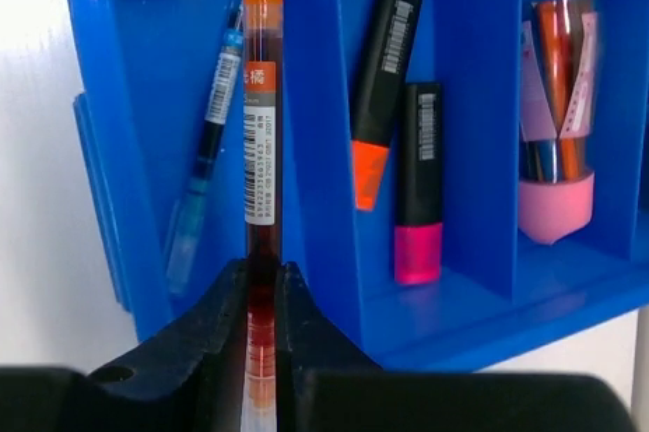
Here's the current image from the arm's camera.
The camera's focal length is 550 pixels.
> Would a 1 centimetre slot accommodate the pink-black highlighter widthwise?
no
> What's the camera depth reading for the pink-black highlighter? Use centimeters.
27.9
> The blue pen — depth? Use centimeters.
24.9
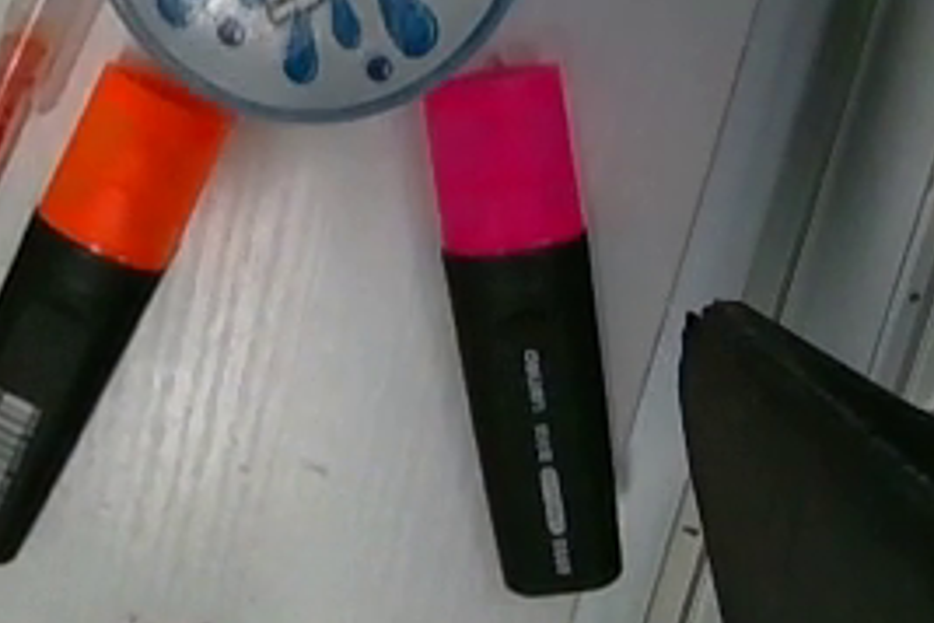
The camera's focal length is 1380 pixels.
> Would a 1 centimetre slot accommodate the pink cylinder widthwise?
no
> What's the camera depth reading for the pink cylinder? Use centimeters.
25.0
